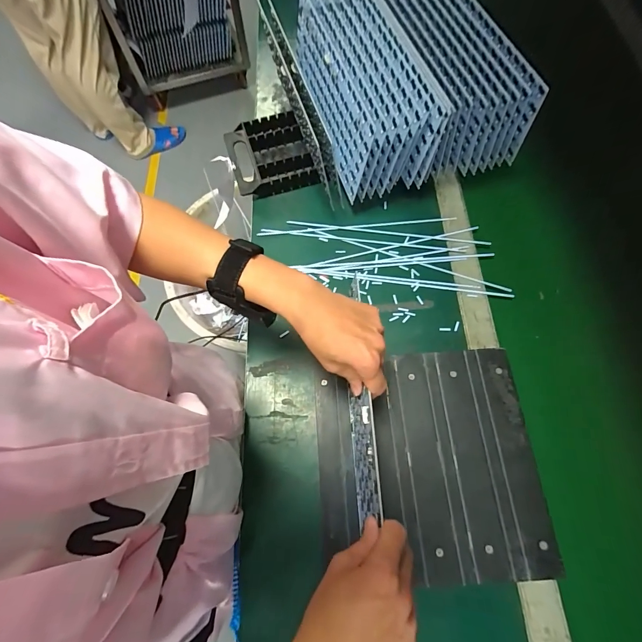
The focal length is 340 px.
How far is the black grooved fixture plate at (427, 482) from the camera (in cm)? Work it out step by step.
Edge pixels: (318, 471), (538, 471)
Real size ≈ 25.6 cm
Size in the image = 538 - 318 = 220 px
Depth = focal length × real size / size in the image = 340 × 25.6 / 220 = 39.6 cm
